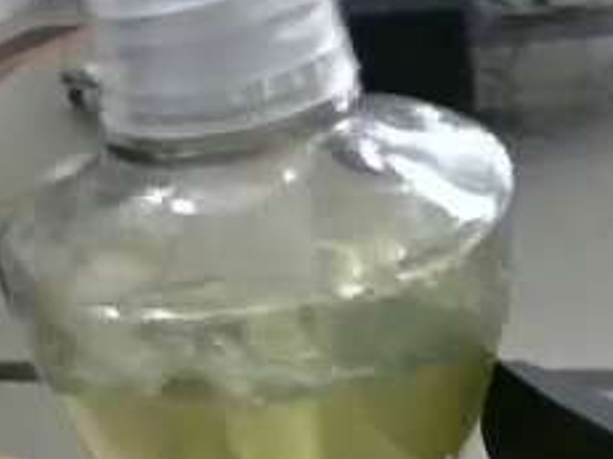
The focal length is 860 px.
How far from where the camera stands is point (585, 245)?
2.255m

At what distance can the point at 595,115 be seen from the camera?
9.752 feet

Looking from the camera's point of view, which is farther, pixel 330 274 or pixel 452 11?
pixel 452 11

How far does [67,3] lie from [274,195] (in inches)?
210.57

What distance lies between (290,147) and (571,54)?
11.536 feet

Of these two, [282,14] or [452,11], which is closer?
[282,14]

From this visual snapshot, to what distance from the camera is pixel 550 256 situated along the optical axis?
221.9 cm

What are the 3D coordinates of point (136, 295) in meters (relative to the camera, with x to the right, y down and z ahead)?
(-0.018, 0.007, 0.087)

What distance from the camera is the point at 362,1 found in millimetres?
2568

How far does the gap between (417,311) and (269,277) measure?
15 mm

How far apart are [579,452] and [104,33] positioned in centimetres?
6.6

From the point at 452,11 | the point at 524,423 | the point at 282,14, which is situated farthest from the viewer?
the point at 452,11

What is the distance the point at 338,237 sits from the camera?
0.289 feet

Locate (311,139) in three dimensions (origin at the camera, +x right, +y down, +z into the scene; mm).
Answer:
(0, -9, 91)

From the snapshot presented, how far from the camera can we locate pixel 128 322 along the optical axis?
87mm

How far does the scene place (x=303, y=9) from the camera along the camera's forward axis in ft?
0.286

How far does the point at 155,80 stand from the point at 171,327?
0.025 metres

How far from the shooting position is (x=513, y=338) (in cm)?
192.2

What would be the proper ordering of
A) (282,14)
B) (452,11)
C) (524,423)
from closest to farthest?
(282,14), (524,423), (452,11)

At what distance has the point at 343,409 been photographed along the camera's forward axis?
0.090m

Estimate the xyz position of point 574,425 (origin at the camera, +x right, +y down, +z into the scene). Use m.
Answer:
(0.028, 0.021, 0.098)

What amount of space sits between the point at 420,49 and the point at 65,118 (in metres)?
1.749

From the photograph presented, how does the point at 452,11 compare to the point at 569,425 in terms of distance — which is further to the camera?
the point at 452,11
